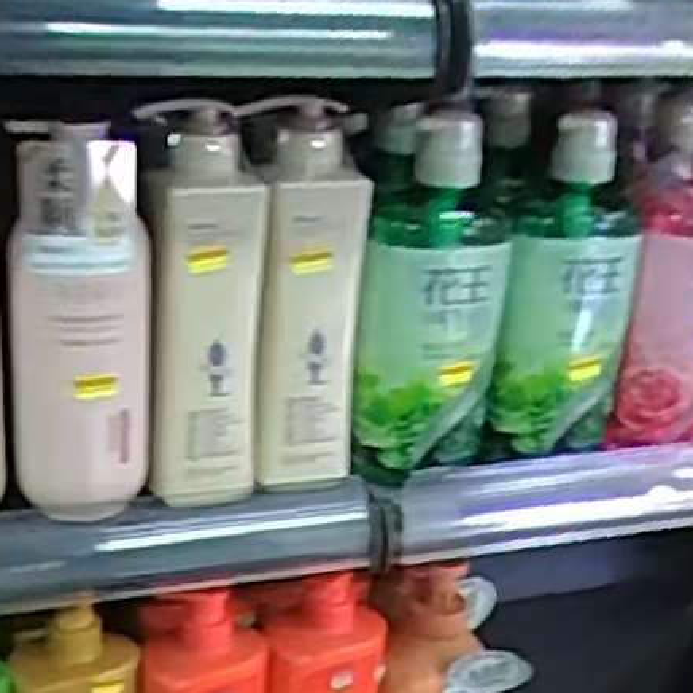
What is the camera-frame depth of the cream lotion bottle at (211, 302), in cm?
66.0
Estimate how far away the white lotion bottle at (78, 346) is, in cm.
62.3
